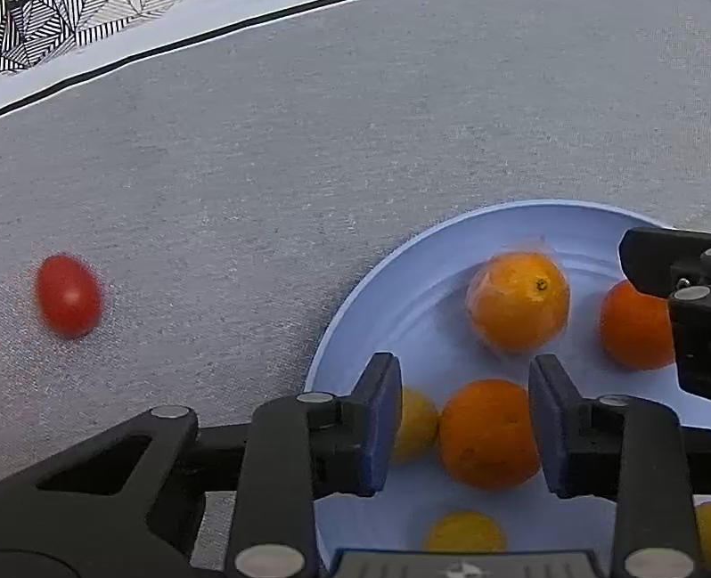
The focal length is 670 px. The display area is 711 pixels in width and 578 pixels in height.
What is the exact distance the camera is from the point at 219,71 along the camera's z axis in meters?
0.325

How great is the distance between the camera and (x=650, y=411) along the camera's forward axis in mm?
97

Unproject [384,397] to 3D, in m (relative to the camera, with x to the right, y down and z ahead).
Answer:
(0.005, 0.020, 0.124)

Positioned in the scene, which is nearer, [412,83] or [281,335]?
[281,335]

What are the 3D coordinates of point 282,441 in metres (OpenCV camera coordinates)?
(-0.011, 0.022, 0.094)

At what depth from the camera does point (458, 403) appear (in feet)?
0.694

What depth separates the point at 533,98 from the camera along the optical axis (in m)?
0.314

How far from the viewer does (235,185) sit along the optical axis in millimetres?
293

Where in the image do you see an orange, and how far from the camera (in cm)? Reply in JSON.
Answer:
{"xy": [488, 434], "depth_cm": 20.4}

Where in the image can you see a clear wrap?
[517,302]

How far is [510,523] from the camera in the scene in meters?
0.219

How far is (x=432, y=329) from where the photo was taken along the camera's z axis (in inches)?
9.92

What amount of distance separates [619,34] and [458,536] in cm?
28.7

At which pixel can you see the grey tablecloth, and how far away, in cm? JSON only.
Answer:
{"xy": [576, 111], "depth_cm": 31.0}

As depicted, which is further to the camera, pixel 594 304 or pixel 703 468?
pixel 594 304

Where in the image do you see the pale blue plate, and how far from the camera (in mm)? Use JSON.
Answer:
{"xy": [346, 328], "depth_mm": 237}

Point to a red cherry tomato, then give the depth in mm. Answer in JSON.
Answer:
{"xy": [68, 295], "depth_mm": 246}

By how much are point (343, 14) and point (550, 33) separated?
0.116 m

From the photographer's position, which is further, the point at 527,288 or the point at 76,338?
the point at 76,338

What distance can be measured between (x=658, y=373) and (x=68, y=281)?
235 millimetres

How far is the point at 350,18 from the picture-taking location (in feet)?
1.121

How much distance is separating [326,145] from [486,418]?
0.154 metres
